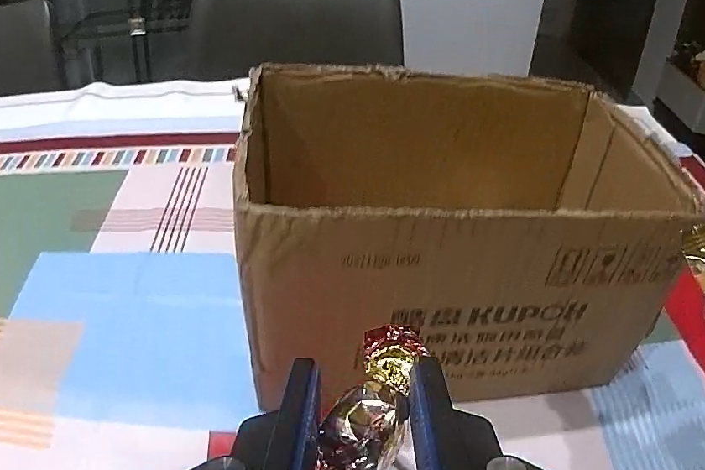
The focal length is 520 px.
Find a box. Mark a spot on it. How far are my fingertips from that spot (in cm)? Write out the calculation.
Where the fingertips would meet: at (363, 377), depth ≈ 13.1 cm
Box: at (507, 219), depth ≈ 20.2 cm
Forward = object depth − fingertip depth = 20.2 − 13.1 = 7.1 cm
Right of the fingertips ≈ 5.8 cm
Down from the fingertips ≈ -4.4 cm
Straight-line distance = √(forward² + right² + down²) = √(7.1² + 5.8² + (-4.4)²) = 10.2 cm
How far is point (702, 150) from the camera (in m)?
2.06
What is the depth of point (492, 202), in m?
0.38
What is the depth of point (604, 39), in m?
2.84
